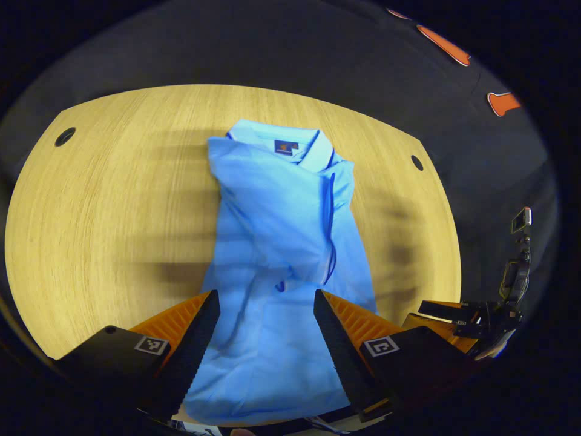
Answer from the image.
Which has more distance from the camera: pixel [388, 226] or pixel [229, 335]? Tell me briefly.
My answer is pixel [388, 226].

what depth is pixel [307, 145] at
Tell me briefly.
Depth: 30.9 centimeters.

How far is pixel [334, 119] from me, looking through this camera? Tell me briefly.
Looks like 38.0 centimeters.

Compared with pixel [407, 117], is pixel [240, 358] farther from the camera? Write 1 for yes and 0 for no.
0

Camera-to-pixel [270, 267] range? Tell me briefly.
Roughly 20.5 centimeters from the viewpoint.

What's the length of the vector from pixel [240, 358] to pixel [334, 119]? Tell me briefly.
That's roughly 50.7 centimeters.

